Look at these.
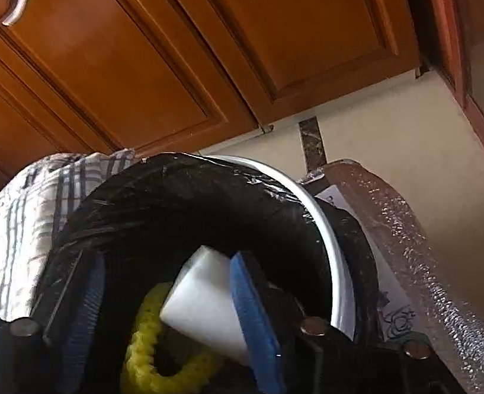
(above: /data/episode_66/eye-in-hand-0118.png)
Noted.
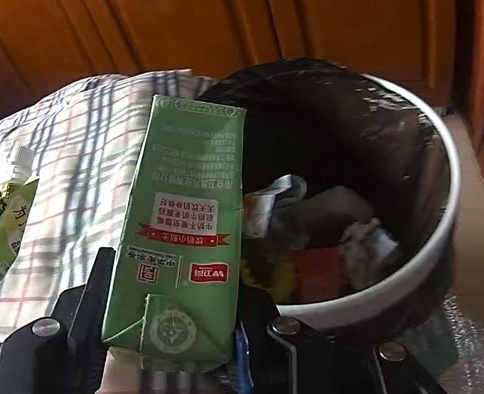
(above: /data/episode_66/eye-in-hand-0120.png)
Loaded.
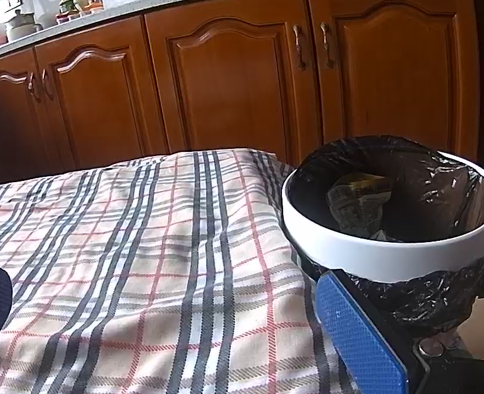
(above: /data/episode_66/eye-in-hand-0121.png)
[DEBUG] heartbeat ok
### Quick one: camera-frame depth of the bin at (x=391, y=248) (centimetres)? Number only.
22.0

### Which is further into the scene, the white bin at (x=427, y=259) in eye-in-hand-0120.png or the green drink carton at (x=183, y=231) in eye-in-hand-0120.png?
white bin

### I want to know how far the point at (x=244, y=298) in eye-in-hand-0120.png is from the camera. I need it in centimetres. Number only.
9.5

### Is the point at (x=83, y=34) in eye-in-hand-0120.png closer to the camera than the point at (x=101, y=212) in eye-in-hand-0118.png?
no

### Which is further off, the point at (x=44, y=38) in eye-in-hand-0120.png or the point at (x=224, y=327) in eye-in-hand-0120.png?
point at (x=44, y=38) in eye-in-hand-0120.png

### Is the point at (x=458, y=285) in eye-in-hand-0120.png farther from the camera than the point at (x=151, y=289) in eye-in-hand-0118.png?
yes

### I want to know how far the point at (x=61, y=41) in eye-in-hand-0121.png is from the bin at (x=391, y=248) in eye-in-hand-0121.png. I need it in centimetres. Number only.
116.2

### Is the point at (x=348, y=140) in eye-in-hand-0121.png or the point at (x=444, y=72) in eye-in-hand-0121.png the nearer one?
point at (x=348, y=140) in eye-in-hand-0121.png

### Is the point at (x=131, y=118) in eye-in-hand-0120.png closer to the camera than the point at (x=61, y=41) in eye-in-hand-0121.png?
yes

